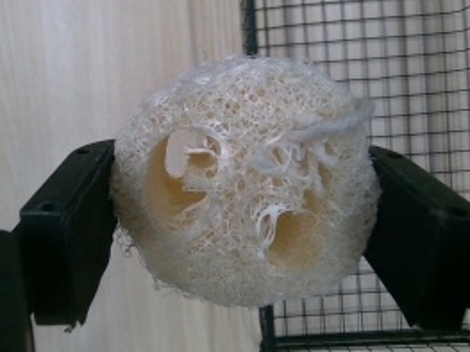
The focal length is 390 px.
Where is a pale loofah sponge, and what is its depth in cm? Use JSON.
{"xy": [245, 186], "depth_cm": 7.1}
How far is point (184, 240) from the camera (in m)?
0.075
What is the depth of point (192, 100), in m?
0.072
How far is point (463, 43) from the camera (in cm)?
25.5
